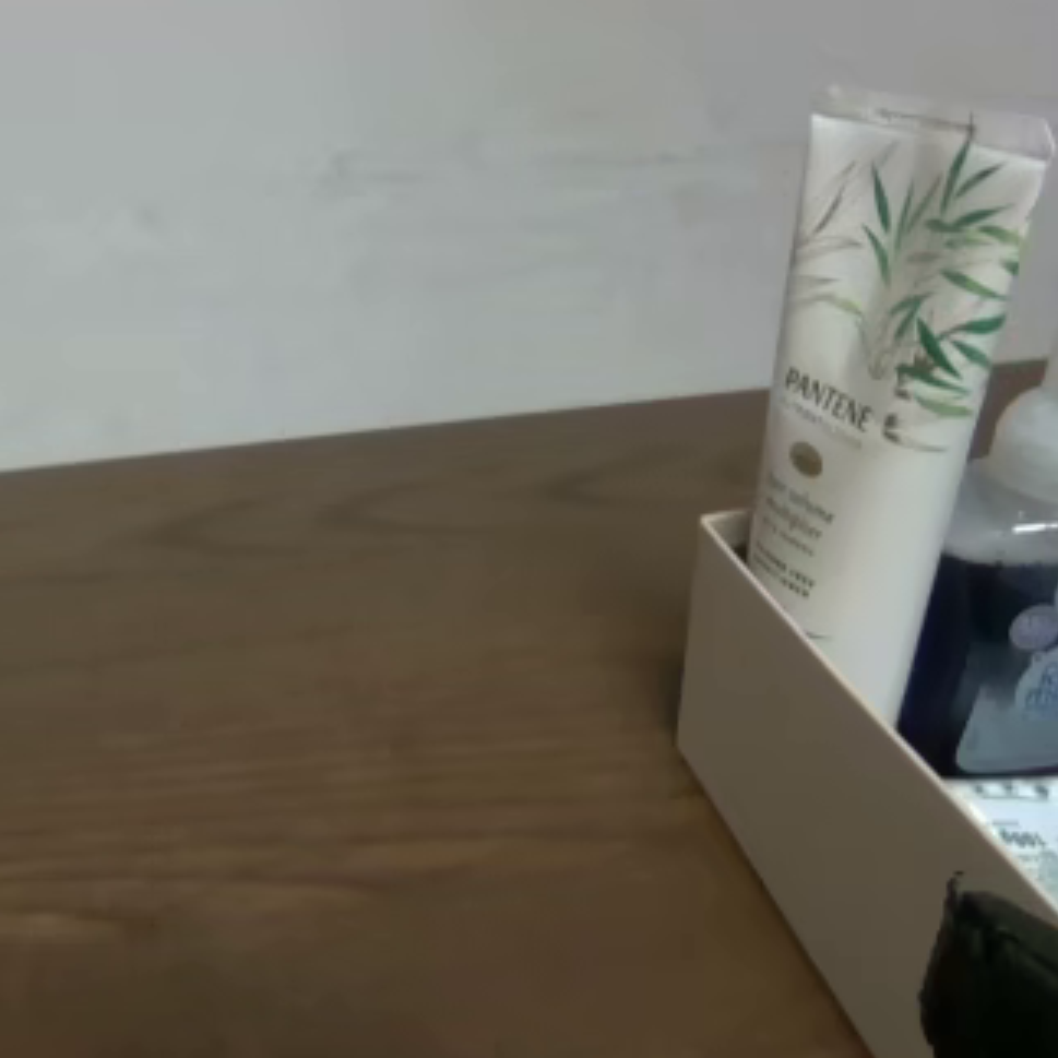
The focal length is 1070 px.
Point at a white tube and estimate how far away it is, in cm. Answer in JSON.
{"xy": [925, 171], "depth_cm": 23.4}
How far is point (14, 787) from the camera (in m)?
0.374
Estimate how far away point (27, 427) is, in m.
0.593
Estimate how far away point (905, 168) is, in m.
0.240
